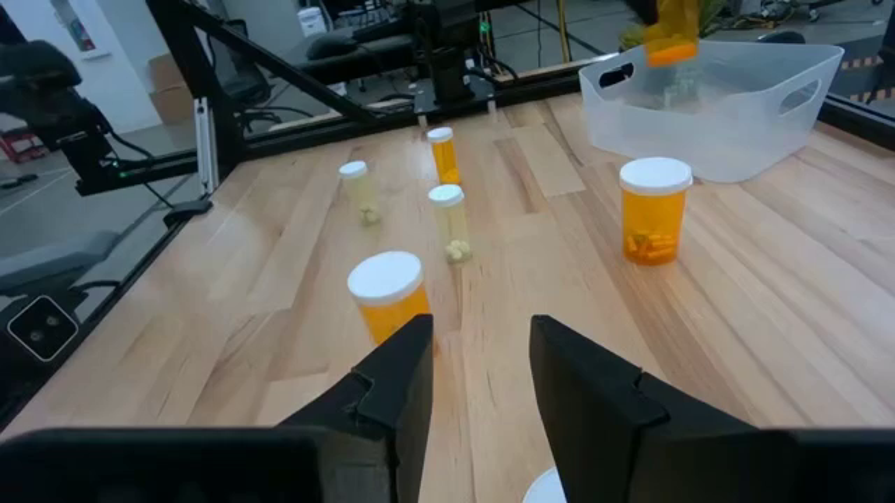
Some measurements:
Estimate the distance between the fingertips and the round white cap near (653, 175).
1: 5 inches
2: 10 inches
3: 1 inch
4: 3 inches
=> 2
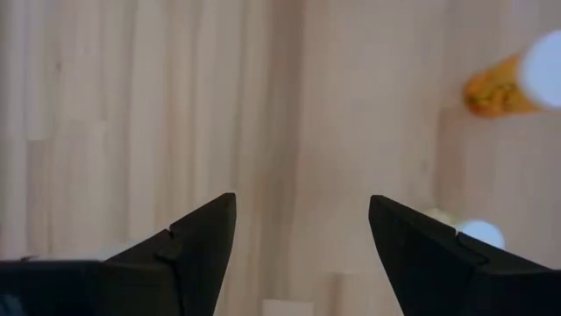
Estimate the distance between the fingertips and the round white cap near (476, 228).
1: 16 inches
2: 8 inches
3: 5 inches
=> 3
